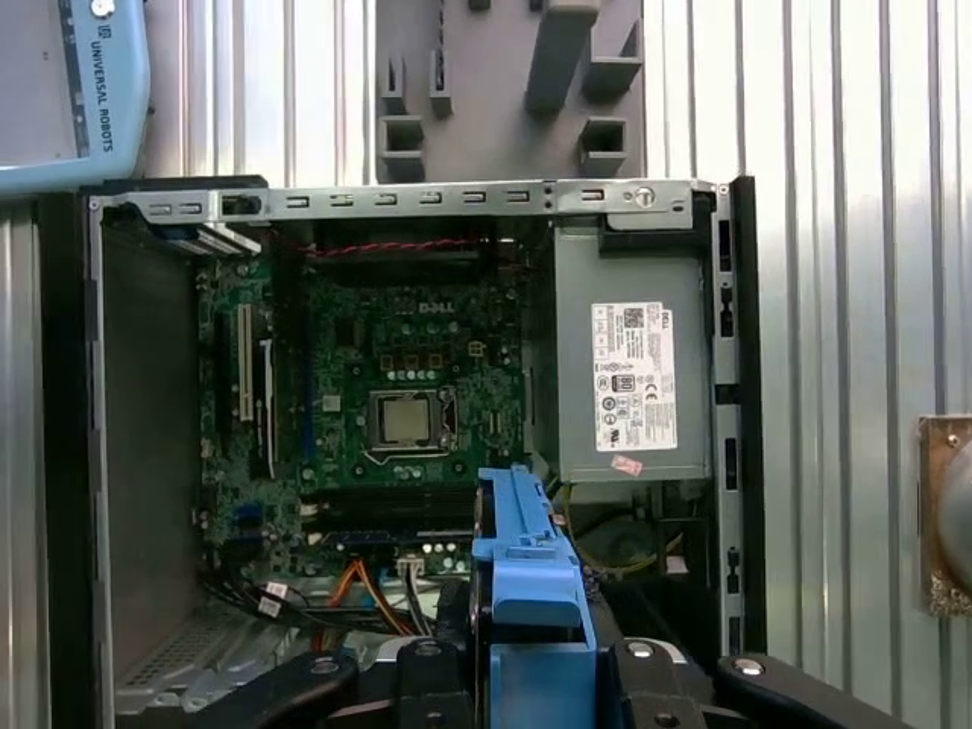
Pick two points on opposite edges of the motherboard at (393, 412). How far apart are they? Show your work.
True span ≈ 24.3 cm
Edges: (200, 414), (524, 412)
Span in the image = sqrt((524 - 200)^2 + (414 - 412)^2) = 324 px
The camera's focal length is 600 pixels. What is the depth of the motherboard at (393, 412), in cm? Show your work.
Distance from the camera = focal length * true span / span in the image = 600 * 24.3 / 324 = 45.0 cm
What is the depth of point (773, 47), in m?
0.476
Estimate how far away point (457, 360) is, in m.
0.453
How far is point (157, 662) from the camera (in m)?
0.356
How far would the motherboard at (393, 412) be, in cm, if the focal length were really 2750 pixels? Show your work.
Distance from the camera = focal length * true span / span in the image = 2750 * 24.3 / 324 = 206.2 cm
